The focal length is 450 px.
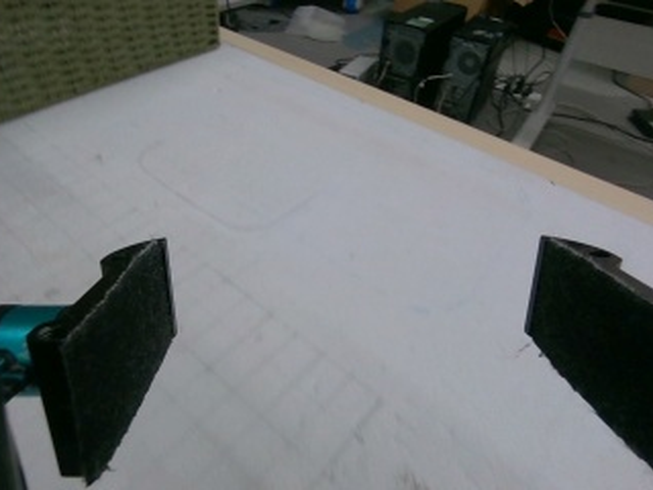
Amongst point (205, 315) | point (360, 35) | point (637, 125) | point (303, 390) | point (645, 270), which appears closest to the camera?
point (303, 390)

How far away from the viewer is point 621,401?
78 millimetres

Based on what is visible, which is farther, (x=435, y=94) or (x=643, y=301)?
(x=435, y=94)

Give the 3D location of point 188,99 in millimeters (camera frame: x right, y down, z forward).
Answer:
(-139, -147, 439)

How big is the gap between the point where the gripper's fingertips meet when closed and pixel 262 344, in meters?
0.145

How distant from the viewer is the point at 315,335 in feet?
0.826

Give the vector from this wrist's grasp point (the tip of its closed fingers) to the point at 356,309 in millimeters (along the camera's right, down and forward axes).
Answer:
(14, 32, 155)

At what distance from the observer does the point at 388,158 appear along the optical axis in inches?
15.35

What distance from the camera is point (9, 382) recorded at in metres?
0.063

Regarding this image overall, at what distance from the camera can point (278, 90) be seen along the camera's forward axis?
46.7 cm

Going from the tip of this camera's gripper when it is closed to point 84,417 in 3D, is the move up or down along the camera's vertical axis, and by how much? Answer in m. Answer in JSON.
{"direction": "down", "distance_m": 0.019}

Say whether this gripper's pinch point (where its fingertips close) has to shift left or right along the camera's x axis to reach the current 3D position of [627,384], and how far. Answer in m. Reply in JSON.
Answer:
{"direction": "right", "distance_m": 0.047}

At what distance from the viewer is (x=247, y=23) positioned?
97.39 inches

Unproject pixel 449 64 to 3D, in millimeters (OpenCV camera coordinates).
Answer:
(443, -653, 1620)

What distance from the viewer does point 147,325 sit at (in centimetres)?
8.4

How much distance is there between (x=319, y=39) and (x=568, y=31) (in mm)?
1242

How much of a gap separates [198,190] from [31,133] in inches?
6.84

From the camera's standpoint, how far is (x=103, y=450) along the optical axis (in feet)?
0.223

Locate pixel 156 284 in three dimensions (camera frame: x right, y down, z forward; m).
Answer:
(-0.035, 0.008, 0.089)

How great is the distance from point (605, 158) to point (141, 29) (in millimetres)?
1719

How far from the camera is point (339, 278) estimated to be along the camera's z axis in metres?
0.284

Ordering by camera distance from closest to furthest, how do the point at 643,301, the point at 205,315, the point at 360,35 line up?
1. the point at 643,301
2. the point at 205,315
3. the point at 360,35

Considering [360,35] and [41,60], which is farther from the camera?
[360,35]

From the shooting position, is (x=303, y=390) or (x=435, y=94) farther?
(x=435, y=94)

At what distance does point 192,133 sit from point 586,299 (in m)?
0.369

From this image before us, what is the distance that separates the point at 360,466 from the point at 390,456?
0.015m

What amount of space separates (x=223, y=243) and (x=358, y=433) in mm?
150
